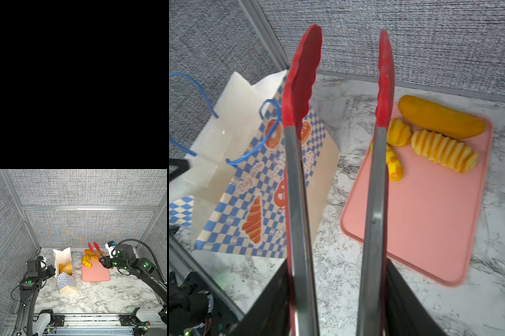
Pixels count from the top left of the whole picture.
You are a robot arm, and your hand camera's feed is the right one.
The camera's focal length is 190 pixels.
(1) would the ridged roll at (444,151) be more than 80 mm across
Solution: no
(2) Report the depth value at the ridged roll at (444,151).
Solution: 426 mm, roughly.
